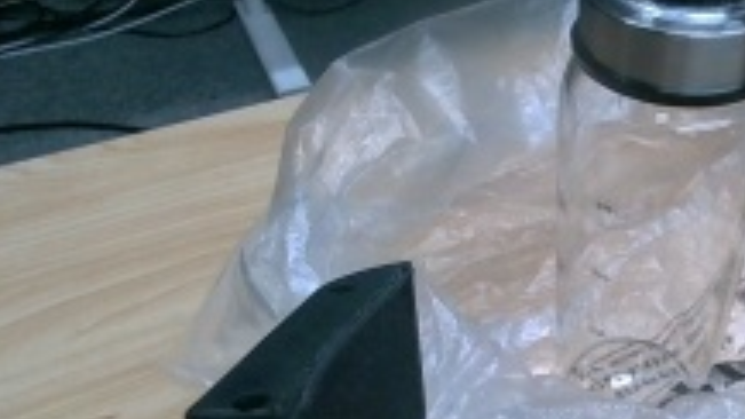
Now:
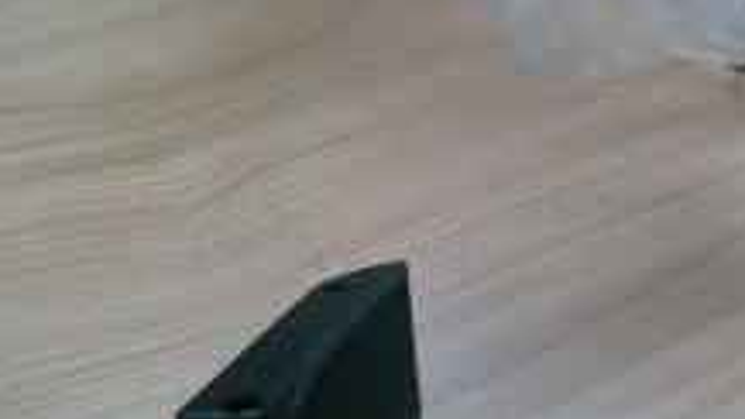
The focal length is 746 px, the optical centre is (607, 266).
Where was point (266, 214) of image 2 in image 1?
out of view
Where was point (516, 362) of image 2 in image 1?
out of view
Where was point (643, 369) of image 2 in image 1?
out of view
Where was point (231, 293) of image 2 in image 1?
out of view
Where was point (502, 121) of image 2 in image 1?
out of view
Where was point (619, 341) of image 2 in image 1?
out of view
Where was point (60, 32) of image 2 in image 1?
out of view
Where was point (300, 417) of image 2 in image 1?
on the gripper
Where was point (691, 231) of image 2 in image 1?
out of view
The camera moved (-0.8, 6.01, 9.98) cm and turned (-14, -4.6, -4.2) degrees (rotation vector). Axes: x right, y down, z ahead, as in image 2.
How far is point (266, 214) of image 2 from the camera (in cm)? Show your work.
Same point in image 1: out of view, so can't triangulate
Depth ≈ 14.7 cm
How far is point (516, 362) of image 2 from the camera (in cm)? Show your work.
Same point in image 1: out of view, so can't triangulate
Depth ≈ 13.4 cm
